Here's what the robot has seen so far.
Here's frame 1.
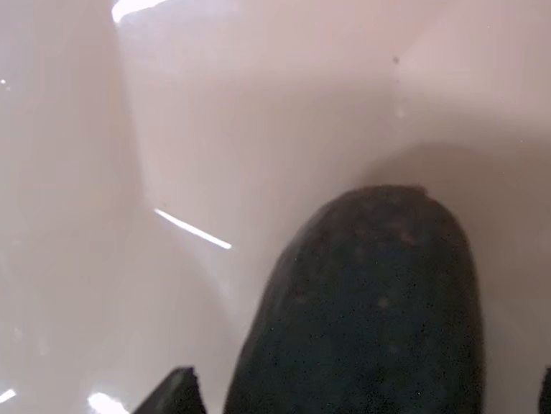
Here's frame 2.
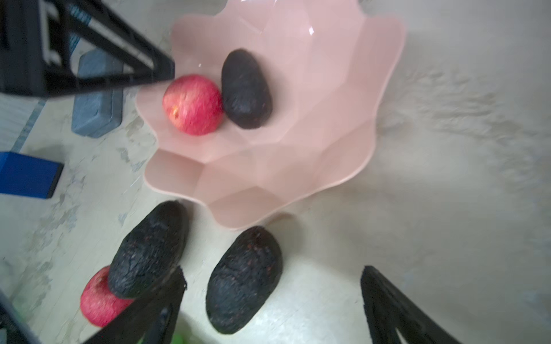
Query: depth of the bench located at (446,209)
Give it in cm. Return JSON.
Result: {"result_cm": 15.7}
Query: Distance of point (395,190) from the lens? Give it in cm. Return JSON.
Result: {"result_cm": 17.2}
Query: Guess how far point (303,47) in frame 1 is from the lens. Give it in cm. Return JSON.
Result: {"result_cm": 10.3}
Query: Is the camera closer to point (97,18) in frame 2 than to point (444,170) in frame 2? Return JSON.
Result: {"result": true}
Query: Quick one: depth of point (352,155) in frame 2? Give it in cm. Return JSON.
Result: {"result_cm": 13.1}
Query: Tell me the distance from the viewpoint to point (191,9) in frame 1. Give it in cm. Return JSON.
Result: {"result_cm": 10.1}
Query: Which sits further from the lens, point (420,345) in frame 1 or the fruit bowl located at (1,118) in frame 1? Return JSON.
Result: {"result": "fruit bowl located at (1,118) in frame 1"}
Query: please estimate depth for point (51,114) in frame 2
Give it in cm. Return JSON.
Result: {"result_cm": 40.6}
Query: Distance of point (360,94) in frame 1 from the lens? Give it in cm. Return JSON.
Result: {"result_cm": 10.6}
